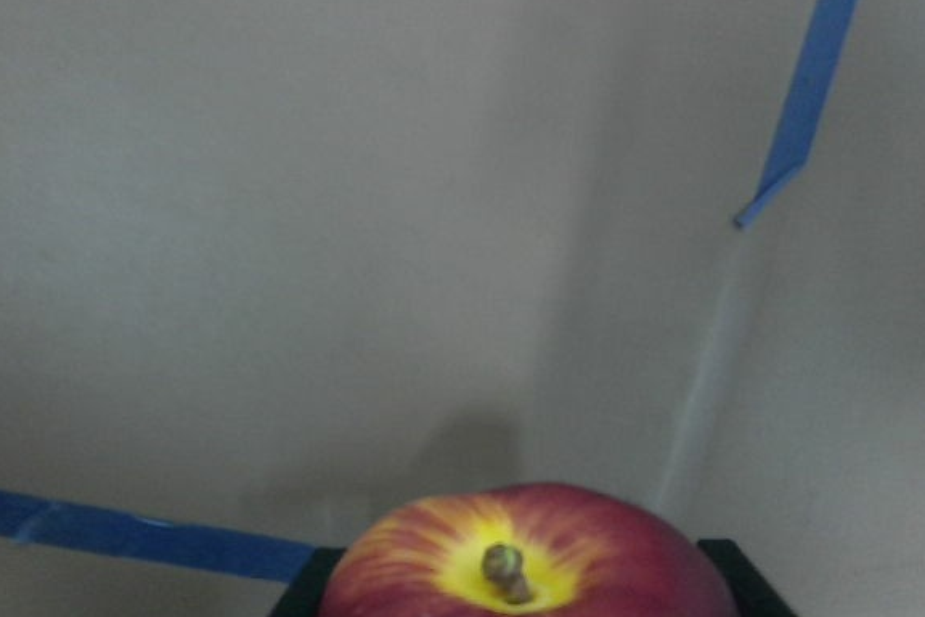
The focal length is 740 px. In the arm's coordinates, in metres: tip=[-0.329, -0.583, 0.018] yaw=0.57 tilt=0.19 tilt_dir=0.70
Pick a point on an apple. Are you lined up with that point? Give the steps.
Apple: at (529, 584)
Going straight down, the gripper lands at: (501, 540)
Offset right in the picture ≈ -0.005 m, ignoring height (the point only appears right of the landing spot because of the viewpoint)
Offset up in the picture ≈ 0.012 m, ignoring height (the point only appears below the landing spot because of the viewpoint)
Picture right, in the arm's axes = (cos(yaw), sin(yaw)) = (cos(0.57), sin(0.57)) = (0.842, 0.540)
Picture up, in the arm's axes = (-sin(yaw), cos(yaw)) = (-0.540, 0.842)
Move = offset right × picture right + offset up × picture up = -0.005 × (0.842, 0.540) + 0.012 × (-0.540, 0.842) = (-0.011, 0.007) m
Target = tip + move = (-0.329, -0.583) + (-0.011, 0.007) = (-0.340, -0.576) m
Length of the move = √((-0.011)² + 0.007²) = 0.013 m
Lined up (within 0.02 m)? 0.013 < 0.02, so yes
